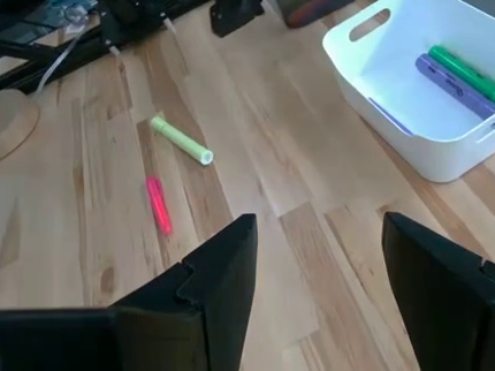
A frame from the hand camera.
- Would pulling the purple marker at (x=462, y=92) toward the yellow-green marker at (x=185, y=144) mean dragging it to the right in the image?
= no
- Seen from the camera, is the motion left or right when the hand shifts sideways from where the purple marker at (x=462, y=92) is to where the yellow-green marker at (x=185, y=144) is?
= left
